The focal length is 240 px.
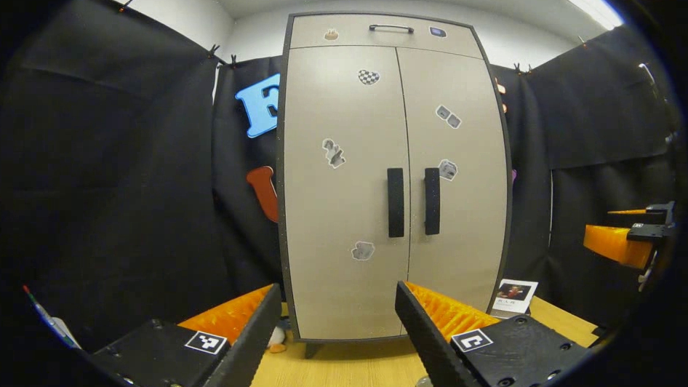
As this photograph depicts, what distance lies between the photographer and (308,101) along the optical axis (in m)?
0.441

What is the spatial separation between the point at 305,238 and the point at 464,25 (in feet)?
2.557

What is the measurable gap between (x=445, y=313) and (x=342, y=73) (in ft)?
1.624

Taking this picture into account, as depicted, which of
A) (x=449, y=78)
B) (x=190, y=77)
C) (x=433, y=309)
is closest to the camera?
(x=433, y=309)

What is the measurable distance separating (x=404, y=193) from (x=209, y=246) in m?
0.925

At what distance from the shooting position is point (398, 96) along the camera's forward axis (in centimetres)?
43.9

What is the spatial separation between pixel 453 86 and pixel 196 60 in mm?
1023

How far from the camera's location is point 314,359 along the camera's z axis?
508 millimetres

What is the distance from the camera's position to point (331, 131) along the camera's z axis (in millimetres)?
443

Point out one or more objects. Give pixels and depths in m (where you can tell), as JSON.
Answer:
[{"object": "tall cabinet", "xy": [393, 173], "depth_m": 0.426}, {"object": "wooden desk", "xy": [340, 384]}]

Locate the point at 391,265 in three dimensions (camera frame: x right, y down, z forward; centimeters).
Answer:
(9.7, 16.8, 45.4)

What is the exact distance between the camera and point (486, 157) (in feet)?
1.453

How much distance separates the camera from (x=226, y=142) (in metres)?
0.993

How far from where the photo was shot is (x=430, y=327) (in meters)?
0.087

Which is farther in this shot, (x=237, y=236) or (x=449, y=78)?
(x=237, y=236)

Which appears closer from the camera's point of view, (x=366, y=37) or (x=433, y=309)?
(x=433, y=309)

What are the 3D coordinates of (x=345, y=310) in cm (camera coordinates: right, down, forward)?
(0.2, 29.7, 46.5)

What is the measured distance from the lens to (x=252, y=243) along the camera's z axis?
1.067 meters
